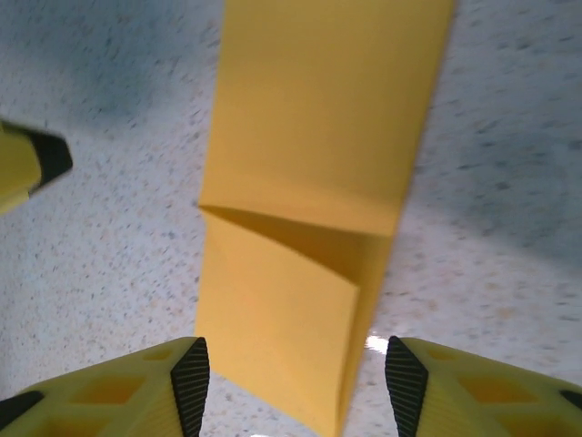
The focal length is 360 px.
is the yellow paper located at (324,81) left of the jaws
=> No.
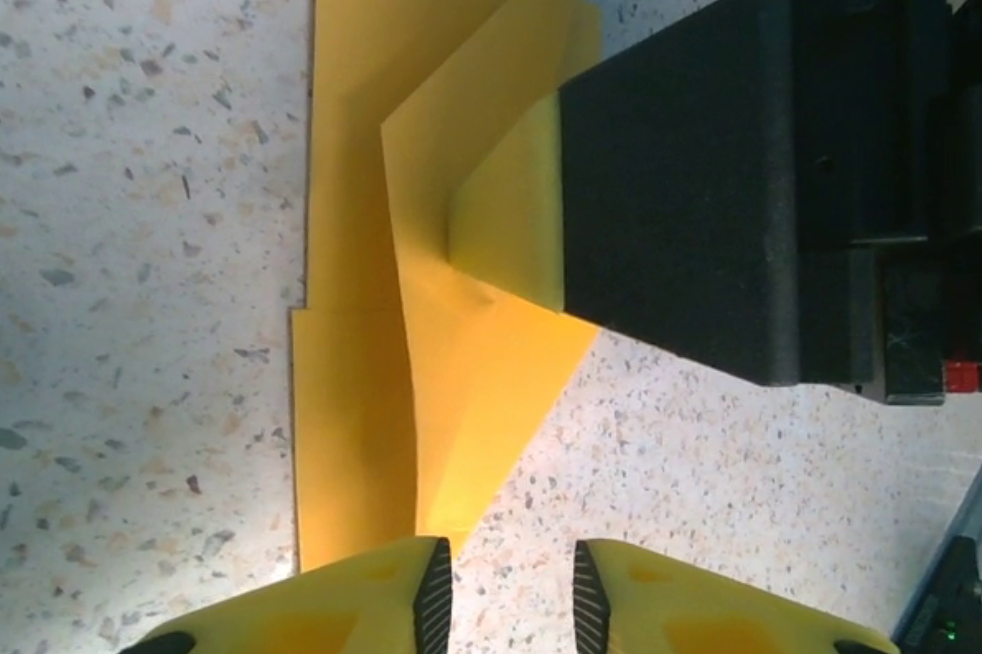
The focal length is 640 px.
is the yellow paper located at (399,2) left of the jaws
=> Yes.
